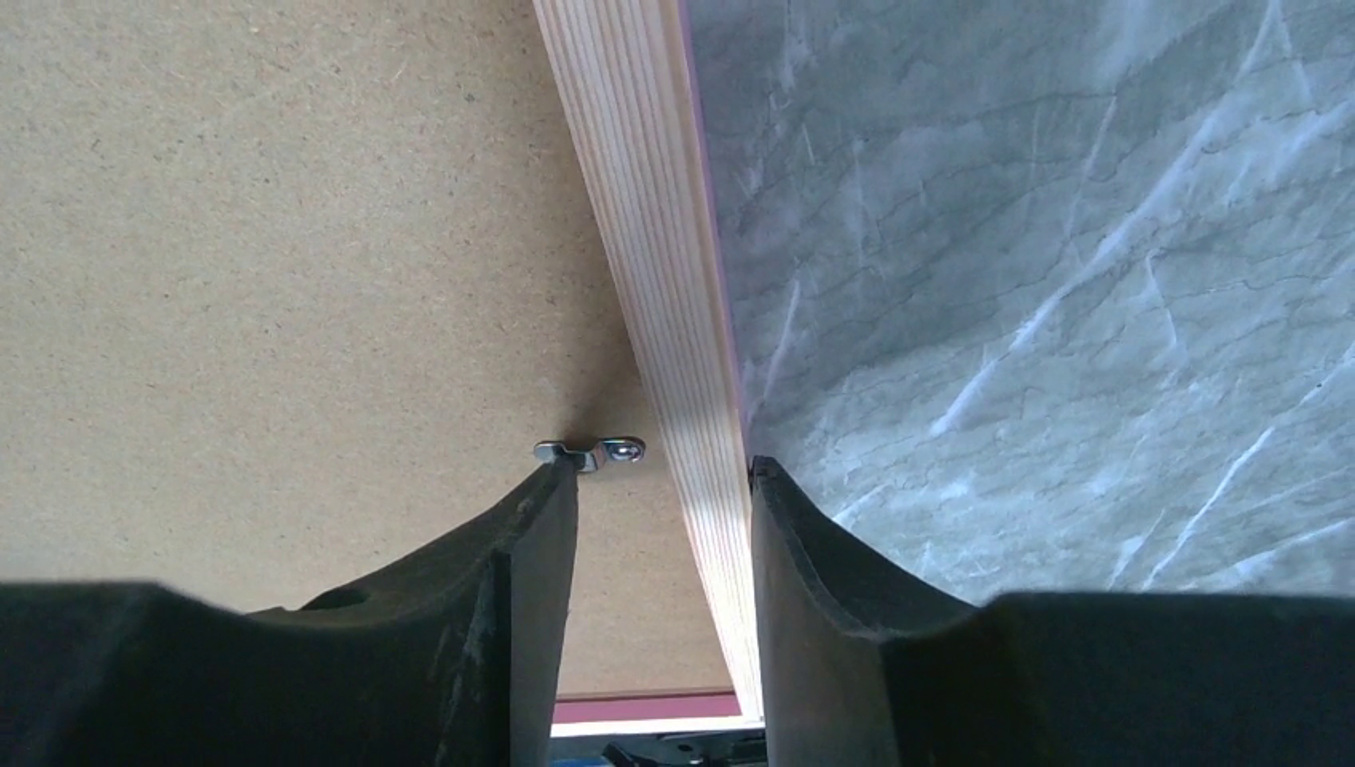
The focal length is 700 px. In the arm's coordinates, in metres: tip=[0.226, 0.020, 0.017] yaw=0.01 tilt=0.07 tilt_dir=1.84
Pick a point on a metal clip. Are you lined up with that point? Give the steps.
Metal clip: pixel (590, 453)
Spot straight below the gripper: (664, 456)
Error right in the image ≈ -0.016 m
Error up in the image ≈ 0.001 m
Image right, in the arm's axes = (cos(yaw), sin(yaw)) = (cos(0.01), sin(0.01)) = (1.000, 0.010)
Image up, in the arm's axes = (-sin(yaw), cos(yaw)) = (-0.010, 1.000)
Move = error right × image right + error up × image up = -0.016 × (1.000, 0.010) + 0.001 × (-0.010, 1.000) = (-0.016, 0.001) m
New position = tip + move = (0.226, 0.020) + (-0.016, 0.001) = (0.210, 0.021) m
Distance to move = √((-0.016)² + 0.001²) = 0.016 m
Lined up (within 0.02 m)? 0.016 < 0.02, so yes
